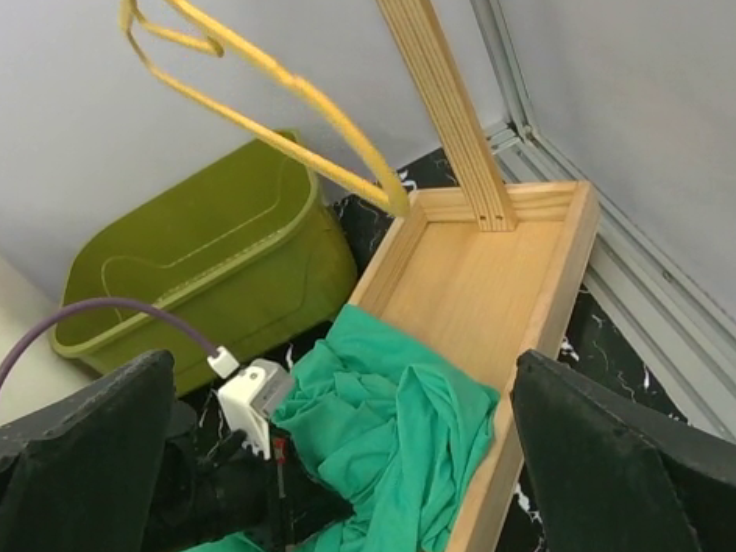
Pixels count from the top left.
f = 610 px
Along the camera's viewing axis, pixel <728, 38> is 42.6 centimeters out.
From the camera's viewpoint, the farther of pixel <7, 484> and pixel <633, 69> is pixel <633, 69>.
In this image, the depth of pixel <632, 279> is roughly 65.7 centimeters.
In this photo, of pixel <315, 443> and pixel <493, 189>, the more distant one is pixel <493, 189>.
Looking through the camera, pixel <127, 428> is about 11.7 centimeters away.
